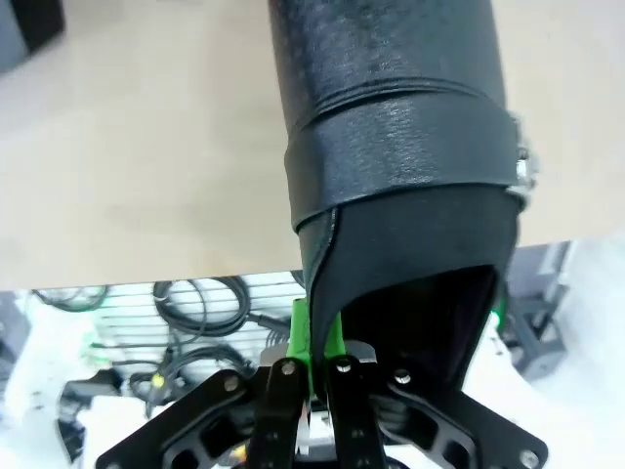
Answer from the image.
Comparing the surface at (448, 204) and the surface at (281, 201), the smaller distance from the camera belongs to the surface at (448, 204).
Of the two, the surface at (102, 270) and the surface at (286, 362), the farther is the surface at (102, 270).
Comparing the surface at (592, 204) with the surface at (38, 392), the nearer to the camera is the surface at (592, 204).
The distance from the camera to the surface at (484, 449) is 0.068 meters.
